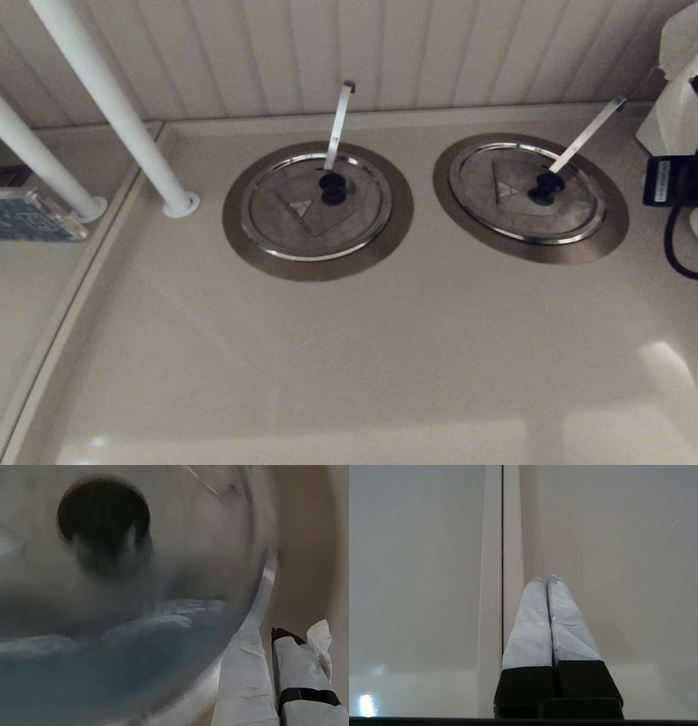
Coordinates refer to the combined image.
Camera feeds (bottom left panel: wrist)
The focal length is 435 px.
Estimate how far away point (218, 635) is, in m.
0.231
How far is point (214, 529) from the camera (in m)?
0.242
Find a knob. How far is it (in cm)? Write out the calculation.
Pixel: (103, 519)
Edge pixels: (101, 476), (106, 582)
Size in the image = sqrt((106 - 101)^2 + (582 - 476)^2) = 106 px
Physical size: about 5.8 cm
Depth = focal length * physical size / size in the image = 435 * 5.8 / 106 = 23.8 cm
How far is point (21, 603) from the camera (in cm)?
22.5
